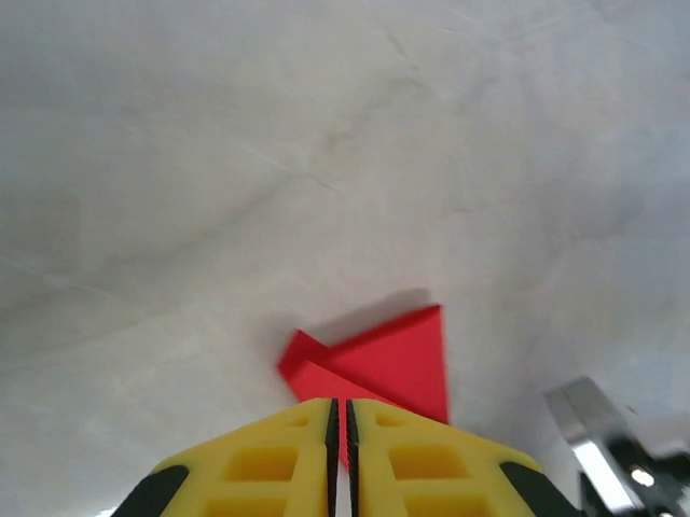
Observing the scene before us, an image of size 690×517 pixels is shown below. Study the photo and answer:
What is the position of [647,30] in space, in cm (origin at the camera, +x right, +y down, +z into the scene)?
(23.9, -17.8, 32.5)

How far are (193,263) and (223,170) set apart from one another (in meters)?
0.030

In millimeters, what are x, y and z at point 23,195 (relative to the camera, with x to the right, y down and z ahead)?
(-76, -15, 100)

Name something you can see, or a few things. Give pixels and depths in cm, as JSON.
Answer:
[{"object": "paper", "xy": [394, 357], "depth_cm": 17.4}]

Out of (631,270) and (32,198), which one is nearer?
(32,198)

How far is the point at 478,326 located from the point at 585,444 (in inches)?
2.69

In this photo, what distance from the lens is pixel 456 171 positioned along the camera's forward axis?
0.646 feet

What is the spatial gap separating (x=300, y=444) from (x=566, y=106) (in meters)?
0.268

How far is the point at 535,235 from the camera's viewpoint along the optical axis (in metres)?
0.243

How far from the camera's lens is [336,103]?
154mm

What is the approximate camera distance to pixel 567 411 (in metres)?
0.180

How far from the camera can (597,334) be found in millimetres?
304

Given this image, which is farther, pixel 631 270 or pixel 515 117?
pixel 631 270

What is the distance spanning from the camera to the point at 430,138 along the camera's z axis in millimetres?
185

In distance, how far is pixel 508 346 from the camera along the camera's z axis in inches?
9.16

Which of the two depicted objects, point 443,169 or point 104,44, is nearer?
point 104,44

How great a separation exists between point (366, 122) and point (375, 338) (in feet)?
0.276

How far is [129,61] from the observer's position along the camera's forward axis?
0.112 metres
